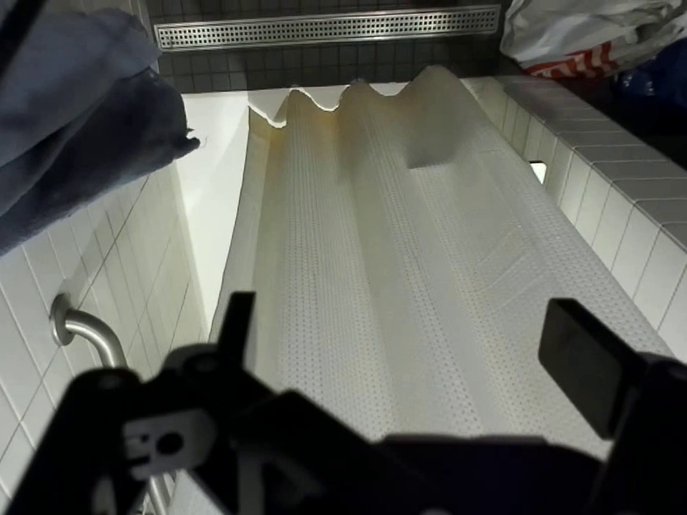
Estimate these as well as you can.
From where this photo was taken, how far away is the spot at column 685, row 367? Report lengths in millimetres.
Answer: 122 mm, roughly.
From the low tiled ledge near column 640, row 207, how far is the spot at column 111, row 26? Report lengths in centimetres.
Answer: About 84 cm, straight-line.
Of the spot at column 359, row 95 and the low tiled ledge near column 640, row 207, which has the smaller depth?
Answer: I'd say the low tiled ledge near column 640, row 207.
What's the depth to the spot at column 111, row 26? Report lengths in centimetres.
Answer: Depth: 69 cm.
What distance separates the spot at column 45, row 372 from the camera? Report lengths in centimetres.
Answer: Its depth is about 74 cm.
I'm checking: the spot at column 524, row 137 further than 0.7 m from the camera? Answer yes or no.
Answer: Yes.
